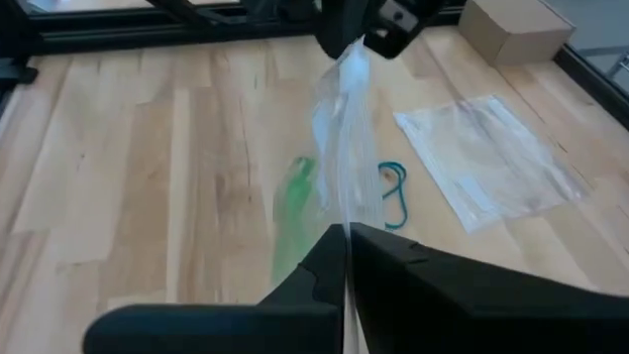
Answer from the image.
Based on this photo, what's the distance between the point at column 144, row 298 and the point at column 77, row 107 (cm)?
25.8 centimeters
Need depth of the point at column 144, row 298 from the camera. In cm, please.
25.5 centimeters
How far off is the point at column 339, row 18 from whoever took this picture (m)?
0.167 meters
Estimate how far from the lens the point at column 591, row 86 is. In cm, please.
44.0 centimeters
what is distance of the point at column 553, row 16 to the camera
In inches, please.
18.1 inches
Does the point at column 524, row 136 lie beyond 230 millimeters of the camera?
yes
